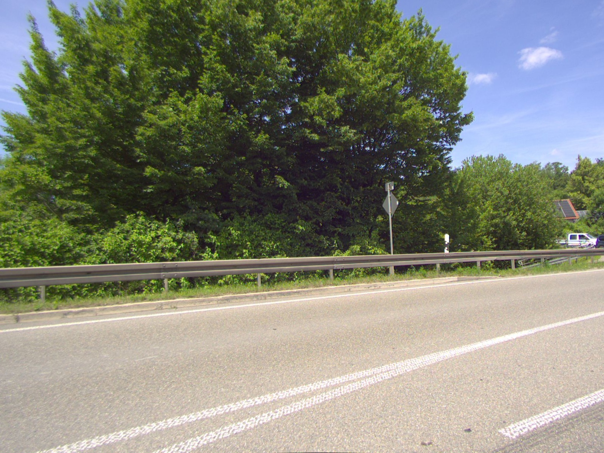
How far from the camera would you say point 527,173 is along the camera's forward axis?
25.7 meters

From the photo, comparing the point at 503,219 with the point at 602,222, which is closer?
the point at 503,219

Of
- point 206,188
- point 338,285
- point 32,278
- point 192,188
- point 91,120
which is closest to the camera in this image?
point 32,278

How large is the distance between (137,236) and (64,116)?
346 centimetres

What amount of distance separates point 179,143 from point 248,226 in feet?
11.3

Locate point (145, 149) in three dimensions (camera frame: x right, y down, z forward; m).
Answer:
(-4.61, -2.18, 11.32)

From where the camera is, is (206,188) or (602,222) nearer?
(206,188)

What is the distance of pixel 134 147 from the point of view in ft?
32.0

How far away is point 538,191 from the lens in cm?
2616

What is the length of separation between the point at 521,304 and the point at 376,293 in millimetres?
2835

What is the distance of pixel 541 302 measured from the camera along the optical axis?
23.9 feet

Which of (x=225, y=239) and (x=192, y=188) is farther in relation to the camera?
(x=192, y=188)

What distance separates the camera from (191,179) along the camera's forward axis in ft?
33.8

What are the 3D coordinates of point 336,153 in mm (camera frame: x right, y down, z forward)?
(1117, -2260, 11897)

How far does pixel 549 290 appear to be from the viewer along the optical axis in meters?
8.60

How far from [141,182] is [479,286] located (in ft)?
30.5

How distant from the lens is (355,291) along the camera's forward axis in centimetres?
841

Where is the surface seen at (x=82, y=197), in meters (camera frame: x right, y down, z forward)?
(-5.78, -0.74, 10.19)

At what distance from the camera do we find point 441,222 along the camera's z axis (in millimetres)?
15391

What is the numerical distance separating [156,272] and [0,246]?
13.9 ft

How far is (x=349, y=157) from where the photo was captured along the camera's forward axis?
42.1 feet

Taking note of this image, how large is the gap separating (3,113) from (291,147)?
25.5ft

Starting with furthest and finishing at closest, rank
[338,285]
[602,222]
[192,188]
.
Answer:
[602,222] > [192,188] > [338,285]
